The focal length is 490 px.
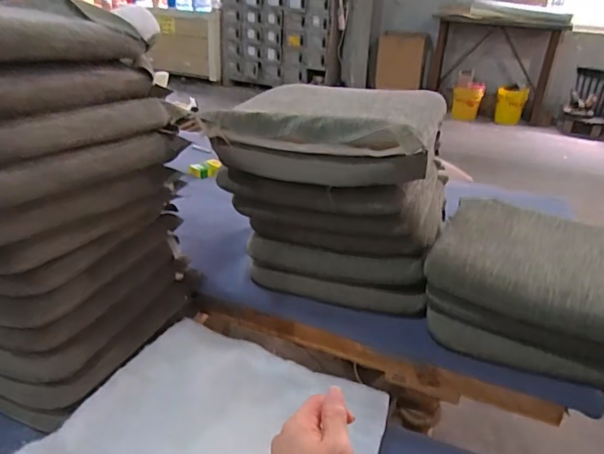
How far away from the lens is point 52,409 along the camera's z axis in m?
0.91

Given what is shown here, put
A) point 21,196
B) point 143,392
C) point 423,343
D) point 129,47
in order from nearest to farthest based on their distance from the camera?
point 21,196
point 129,47
point 143,392
point 423,343

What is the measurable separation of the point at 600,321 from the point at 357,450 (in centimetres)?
48.7

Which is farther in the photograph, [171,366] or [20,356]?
[171,366]

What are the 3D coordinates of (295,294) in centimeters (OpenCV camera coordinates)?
(-1.5, 16.2, 117.6)

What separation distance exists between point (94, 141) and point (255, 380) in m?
0.59

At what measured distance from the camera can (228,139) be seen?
970 mm

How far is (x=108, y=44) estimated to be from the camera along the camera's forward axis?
2.729 ft

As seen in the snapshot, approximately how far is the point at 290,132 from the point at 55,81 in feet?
1.32

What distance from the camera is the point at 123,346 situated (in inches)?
40.54

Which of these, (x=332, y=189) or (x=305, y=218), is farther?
(x=305, y=218)

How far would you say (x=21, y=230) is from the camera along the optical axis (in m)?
0.74

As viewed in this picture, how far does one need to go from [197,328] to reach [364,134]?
62.4 cm

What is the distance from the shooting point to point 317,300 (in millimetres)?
1161

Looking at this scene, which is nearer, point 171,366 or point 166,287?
point 171,366

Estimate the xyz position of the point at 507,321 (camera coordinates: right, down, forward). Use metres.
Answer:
(0.387, 0.178, 0.916)

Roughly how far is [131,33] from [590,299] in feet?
3.15

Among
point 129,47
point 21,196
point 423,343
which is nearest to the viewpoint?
point 21,196

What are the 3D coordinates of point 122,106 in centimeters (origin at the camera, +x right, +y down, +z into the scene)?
(-32.7, -22.0, 88.8)

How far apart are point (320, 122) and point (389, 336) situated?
516 mm

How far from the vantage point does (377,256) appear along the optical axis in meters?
1.07

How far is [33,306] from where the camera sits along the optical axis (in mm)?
860

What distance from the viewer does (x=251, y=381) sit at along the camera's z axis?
105.1 centimetres
